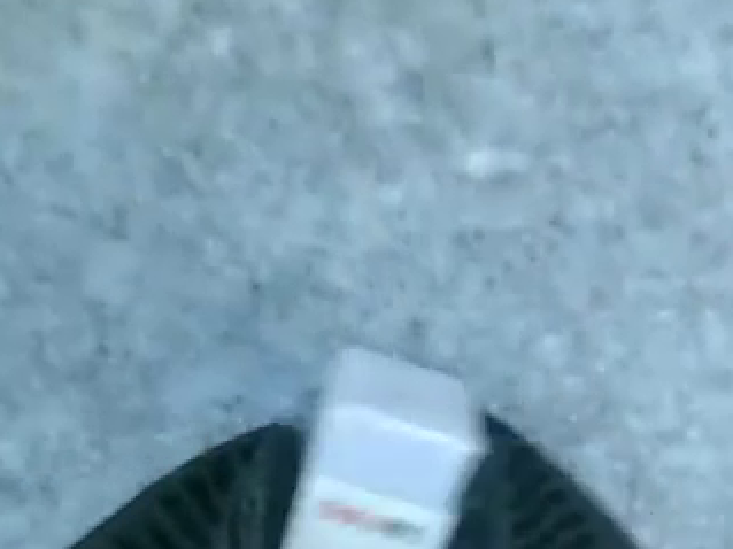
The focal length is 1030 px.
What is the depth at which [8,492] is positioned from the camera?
0.411ft

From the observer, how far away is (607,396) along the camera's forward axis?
0.380 ft

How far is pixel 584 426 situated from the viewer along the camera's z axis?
117 mm

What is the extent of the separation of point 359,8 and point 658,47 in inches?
1.16

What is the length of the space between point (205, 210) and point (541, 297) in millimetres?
37

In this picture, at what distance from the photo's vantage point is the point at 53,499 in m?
0.125

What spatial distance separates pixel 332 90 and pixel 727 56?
0.039 metres

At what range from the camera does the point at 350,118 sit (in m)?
0.106

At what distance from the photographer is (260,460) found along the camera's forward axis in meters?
0.113

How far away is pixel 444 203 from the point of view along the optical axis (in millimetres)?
108

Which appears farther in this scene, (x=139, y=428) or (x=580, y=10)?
(x=139, y=428)

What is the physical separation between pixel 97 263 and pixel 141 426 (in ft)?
0.067

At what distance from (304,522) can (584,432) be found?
0.034 metres

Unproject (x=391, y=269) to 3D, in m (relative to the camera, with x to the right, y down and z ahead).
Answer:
(0.003, -0.001, 0.112)

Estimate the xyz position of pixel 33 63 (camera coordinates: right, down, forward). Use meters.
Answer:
(-0.034, -0.021, 0.105)

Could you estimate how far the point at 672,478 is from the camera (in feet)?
0.392

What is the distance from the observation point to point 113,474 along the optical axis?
12.3 cm

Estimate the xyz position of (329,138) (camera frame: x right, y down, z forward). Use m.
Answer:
(-0.004, -0.014, 0.106)
